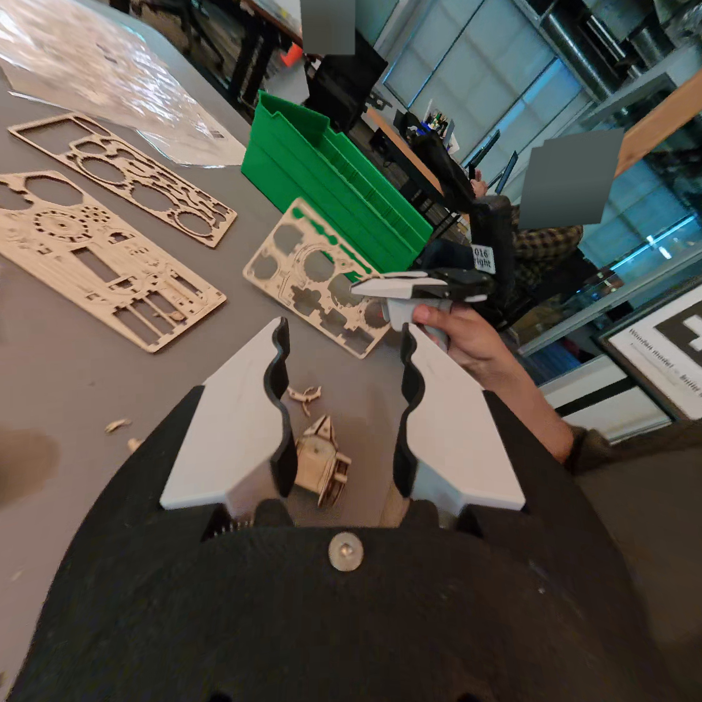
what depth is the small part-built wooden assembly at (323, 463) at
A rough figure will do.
0.22 metres.
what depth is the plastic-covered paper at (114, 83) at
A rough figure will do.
0.36 metres.
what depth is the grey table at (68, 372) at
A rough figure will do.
0.17 metres.
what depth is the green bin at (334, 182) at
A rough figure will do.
0.39 metres.
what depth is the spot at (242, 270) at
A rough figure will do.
0.32 metres.
